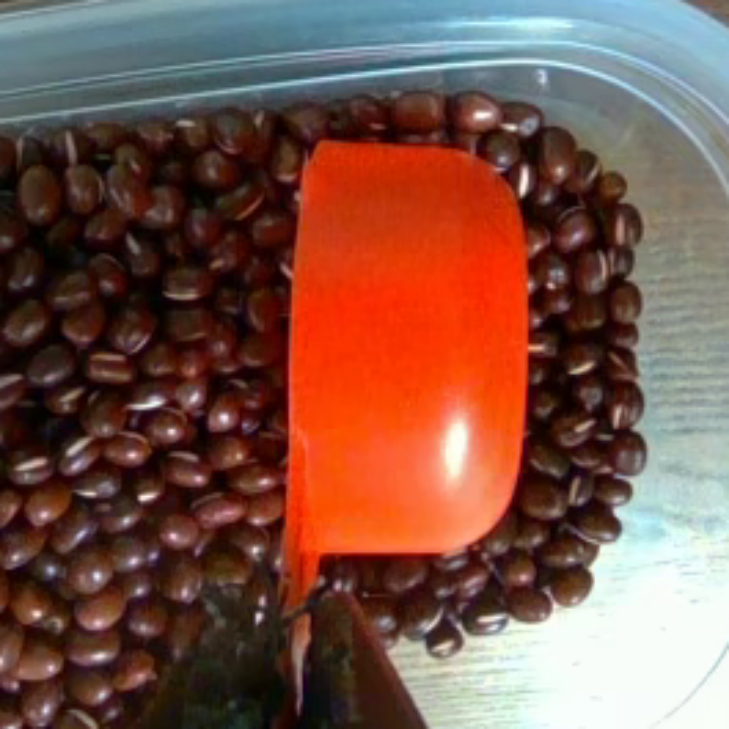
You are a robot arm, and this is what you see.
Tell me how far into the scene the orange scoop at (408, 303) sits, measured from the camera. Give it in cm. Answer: I'd estimate 10.9 cm.
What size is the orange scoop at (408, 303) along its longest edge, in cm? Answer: I'd guess 5.4 cm.
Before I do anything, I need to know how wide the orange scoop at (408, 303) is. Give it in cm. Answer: Around 3.0 cm across.
